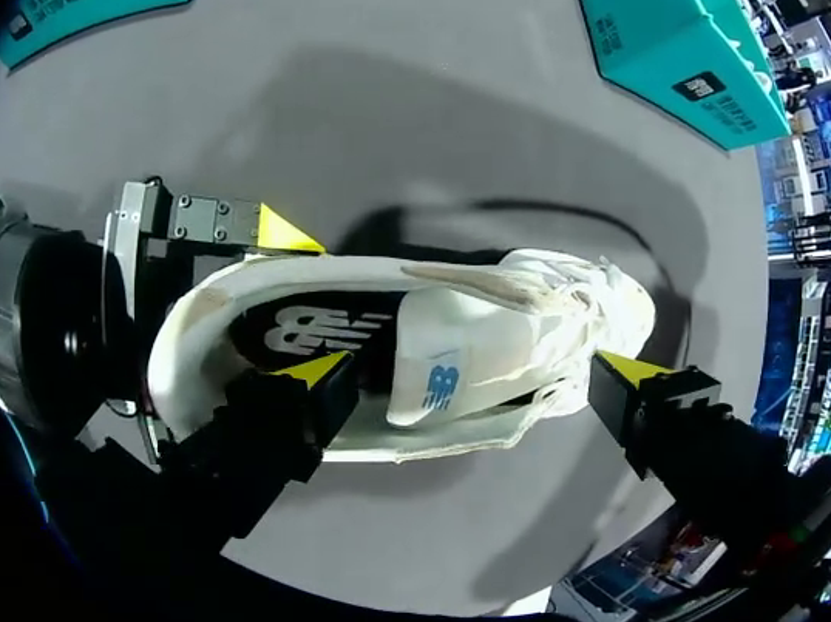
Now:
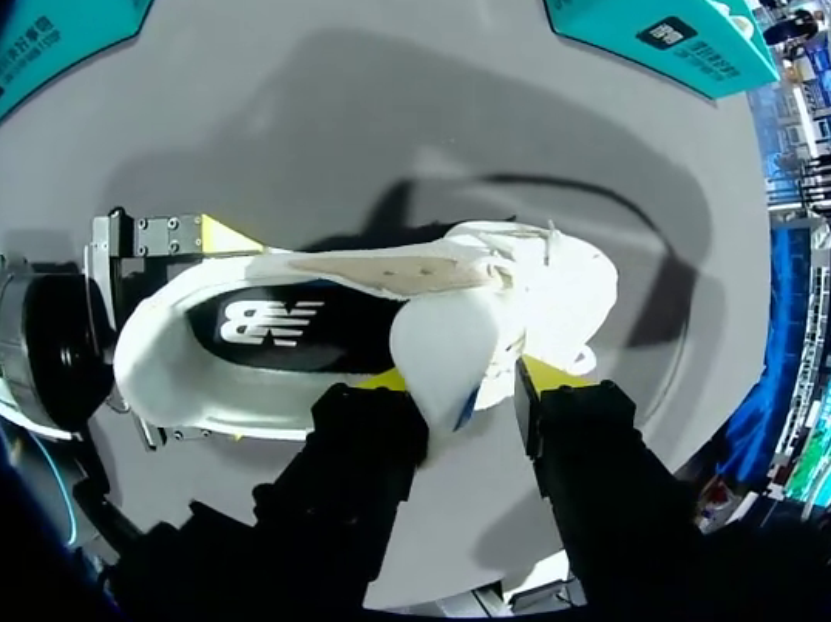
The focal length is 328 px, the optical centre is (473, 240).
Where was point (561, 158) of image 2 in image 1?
[602, 196]
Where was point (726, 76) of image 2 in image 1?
[744, 129]
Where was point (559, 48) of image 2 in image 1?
[604, 92]
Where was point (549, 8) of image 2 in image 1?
[596, 52]
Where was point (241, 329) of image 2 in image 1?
[290, 337]
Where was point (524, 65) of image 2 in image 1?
[574, 105]
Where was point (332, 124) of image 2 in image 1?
[399, 134]
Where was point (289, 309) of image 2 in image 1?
[352, 320]
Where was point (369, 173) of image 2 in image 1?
[433, 190]
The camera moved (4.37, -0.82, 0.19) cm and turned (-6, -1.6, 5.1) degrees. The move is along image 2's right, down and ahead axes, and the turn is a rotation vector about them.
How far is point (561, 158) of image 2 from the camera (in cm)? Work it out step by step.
Same point in image 1: (602, 196)
Lens distortion: too large to triangulate
Depth ≈ 26.5 cm
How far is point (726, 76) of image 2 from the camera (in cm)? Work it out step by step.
Same point in image 1: (744, 129)
Lens distortion: too large to triangulate
Depth ≈ 31.4 cm
